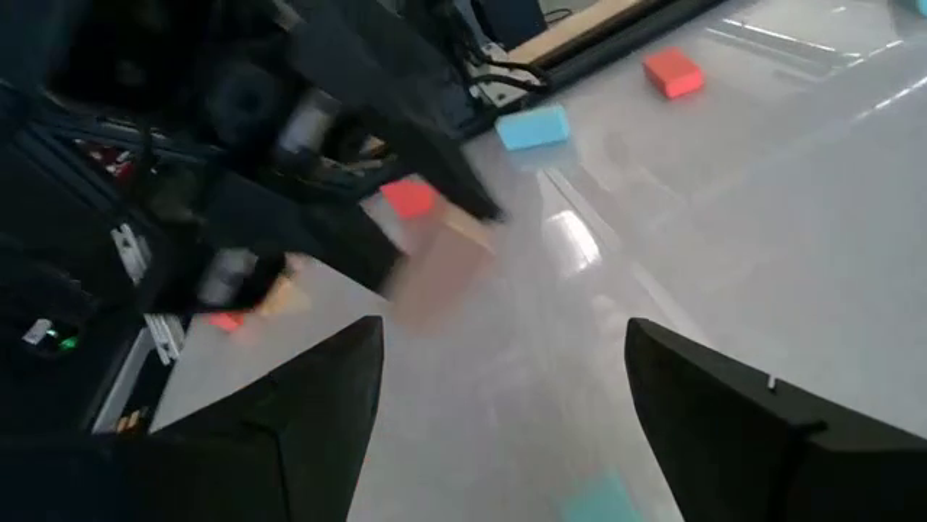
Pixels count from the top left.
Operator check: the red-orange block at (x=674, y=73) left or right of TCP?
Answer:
right
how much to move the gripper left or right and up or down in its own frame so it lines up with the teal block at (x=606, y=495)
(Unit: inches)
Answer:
2.1 in right, 4.6 in down
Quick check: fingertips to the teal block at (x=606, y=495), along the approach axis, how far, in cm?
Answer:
6.4 cm
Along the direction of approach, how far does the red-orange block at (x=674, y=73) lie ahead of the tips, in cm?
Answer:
33.2 cm
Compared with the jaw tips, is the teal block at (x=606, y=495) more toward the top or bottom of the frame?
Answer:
bottom
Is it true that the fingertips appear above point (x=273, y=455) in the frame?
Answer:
yes
